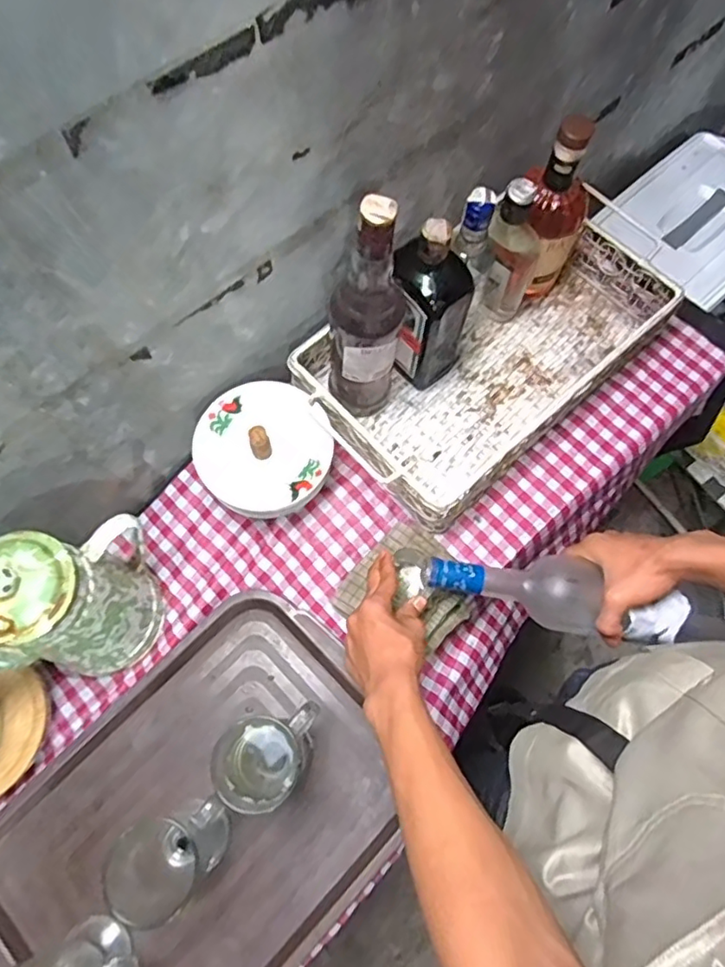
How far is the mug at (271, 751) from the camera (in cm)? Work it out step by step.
Edge pixels: (264, 715), (264, 814)
Real size ~ 9.5 cm
Size in the image = 814 - 715 = 99 px
Focal length ~ 590 px
Distance from the camera = focal length * real size / size in the image = 590 * 9.5 / 99 = 56.6 cm
